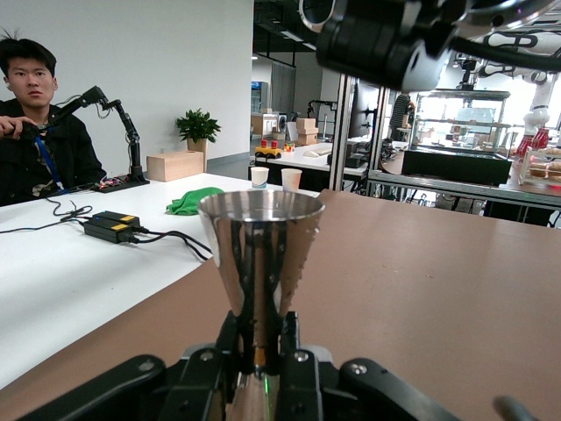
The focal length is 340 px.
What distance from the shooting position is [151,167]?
4.318ft

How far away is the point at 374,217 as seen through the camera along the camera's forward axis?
1.004 metres

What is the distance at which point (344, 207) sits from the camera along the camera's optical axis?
1.086 metres

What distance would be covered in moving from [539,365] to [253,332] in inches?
19.06

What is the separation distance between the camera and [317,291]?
58.4 cm

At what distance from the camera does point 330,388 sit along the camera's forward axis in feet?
0.357

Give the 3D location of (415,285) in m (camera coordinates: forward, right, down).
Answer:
(0.624, 0.245, 0.131)

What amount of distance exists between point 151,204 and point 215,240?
3.205 feet

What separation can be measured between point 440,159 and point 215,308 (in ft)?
5.005

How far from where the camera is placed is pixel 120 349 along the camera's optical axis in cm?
41.5

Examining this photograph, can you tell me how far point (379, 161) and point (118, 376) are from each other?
1.879 meters

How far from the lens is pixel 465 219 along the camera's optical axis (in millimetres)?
1041

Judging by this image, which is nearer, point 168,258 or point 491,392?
point 491,392

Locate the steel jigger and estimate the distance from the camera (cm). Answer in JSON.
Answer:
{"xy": [259, 254], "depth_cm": 11.5}

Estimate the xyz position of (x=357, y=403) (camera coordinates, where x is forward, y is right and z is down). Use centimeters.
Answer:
(10.4, 2.3, 5.8)

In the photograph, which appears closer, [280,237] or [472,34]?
[280,237]

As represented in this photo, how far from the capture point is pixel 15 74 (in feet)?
4.004

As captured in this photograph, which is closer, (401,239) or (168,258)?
(168,258)
